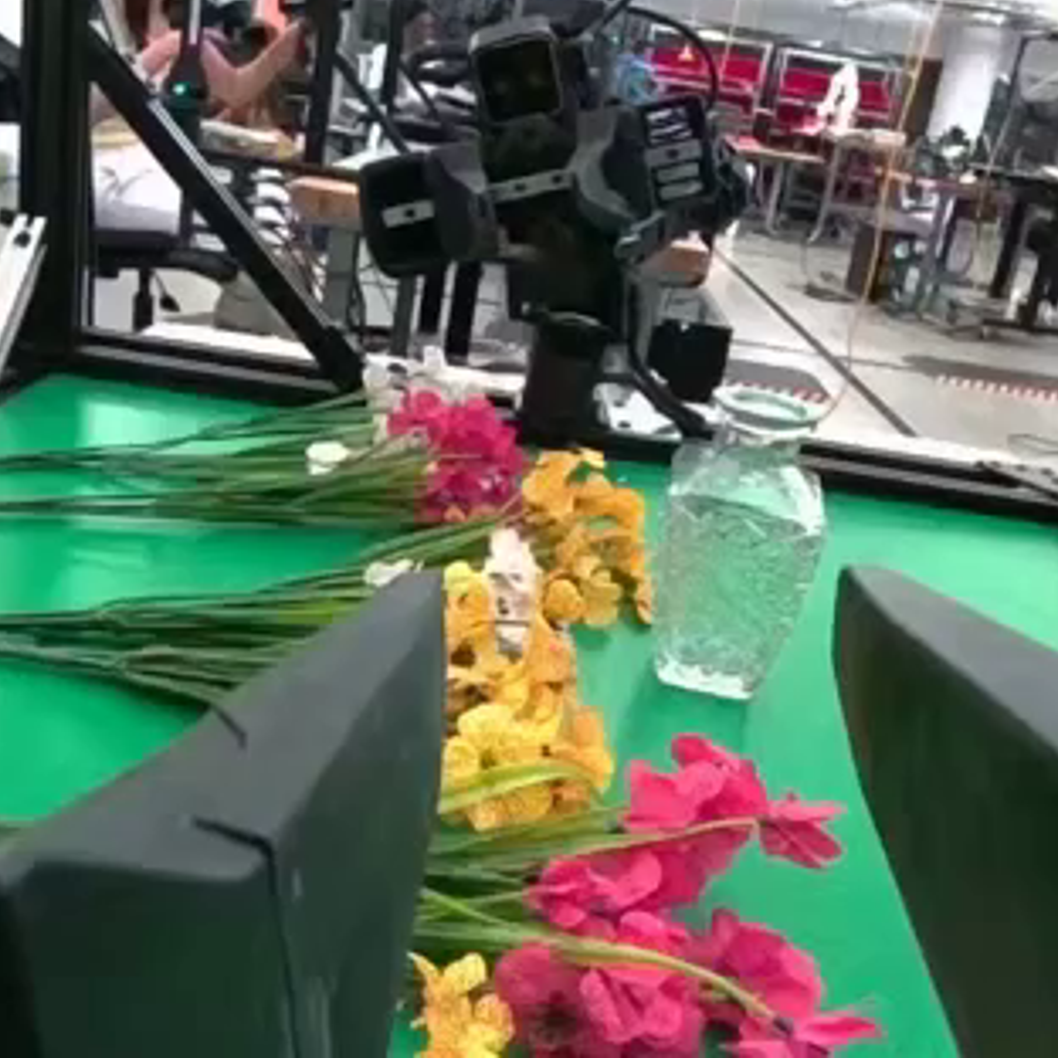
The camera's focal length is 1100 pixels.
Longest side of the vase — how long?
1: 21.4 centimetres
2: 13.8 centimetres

2

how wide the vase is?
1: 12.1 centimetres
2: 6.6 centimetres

2

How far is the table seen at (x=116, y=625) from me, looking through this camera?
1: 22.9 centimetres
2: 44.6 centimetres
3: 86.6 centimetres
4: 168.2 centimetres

2

